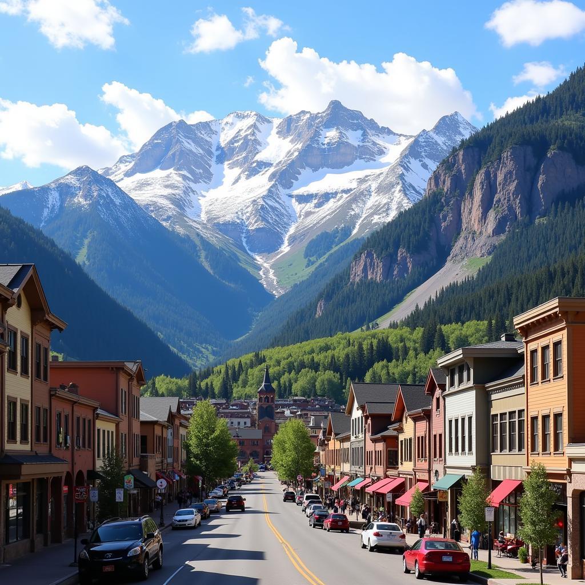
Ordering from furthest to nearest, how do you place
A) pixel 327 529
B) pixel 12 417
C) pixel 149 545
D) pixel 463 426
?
1. pixel 327 529
2. pixel 463 426
3. pixel 12 417
4. pixel 149 545

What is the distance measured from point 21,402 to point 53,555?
24.2 ft

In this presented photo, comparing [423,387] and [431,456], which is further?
[423,387]

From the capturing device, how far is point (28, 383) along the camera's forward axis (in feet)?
155

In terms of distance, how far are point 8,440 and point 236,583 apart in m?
15.9

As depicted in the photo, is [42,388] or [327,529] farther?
[327,529]

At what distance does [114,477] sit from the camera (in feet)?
177

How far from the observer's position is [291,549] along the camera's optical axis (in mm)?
48312

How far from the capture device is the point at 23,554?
44.7 metres

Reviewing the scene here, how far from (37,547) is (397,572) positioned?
1944cm

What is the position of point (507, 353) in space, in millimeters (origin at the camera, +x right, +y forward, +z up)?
(11762, 52500, -3327)

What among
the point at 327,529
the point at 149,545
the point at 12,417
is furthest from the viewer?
the point at 327,529

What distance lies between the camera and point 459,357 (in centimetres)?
5453

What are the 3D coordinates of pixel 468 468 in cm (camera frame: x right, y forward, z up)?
(1002, 5475, -1005)

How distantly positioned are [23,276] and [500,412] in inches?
986

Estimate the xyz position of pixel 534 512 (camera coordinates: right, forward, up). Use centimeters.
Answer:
(899, 3569, -817)

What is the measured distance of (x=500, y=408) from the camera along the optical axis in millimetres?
50125

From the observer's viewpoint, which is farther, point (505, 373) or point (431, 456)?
point (431, 456)

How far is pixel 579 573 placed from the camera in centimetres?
3594

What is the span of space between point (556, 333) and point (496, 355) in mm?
13250

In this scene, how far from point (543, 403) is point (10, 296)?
23.5 metres

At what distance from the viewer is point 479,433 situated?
2089 inches

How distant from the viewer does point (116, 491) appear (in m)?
50.2
